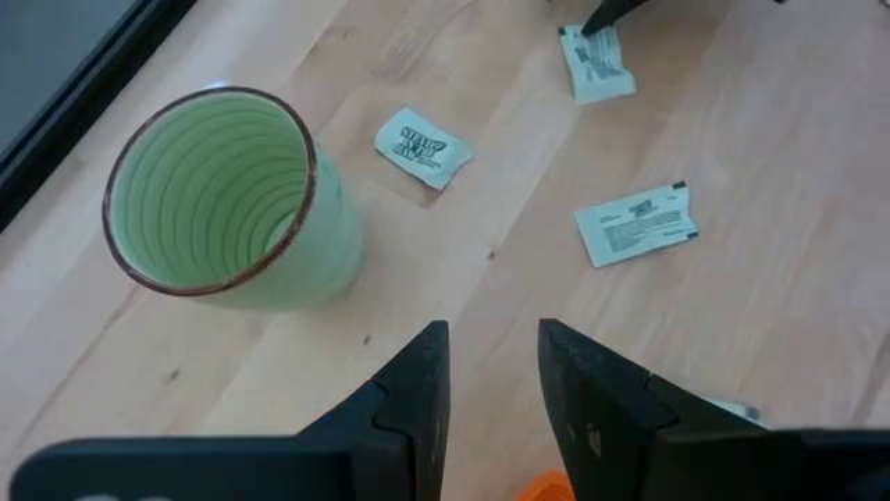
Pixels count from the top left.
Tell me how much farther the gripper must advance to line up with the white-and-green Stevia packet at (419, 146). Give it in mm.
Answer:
About 189 millimeters.
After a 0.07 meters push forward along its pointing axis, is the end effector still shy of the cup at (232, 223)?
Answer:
Yep.
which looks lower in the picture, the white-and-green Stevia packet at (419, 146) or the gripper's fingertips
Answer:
The gripper's fingertips.
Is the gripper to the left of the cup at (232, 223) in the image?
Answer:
Nope.
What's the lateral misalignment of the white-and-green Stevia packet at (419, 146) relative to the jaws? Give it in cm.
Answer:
2.9 centimeters left.
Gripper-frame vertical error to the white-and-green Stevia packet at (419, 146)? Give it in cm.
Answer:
2.3 centimeters up.
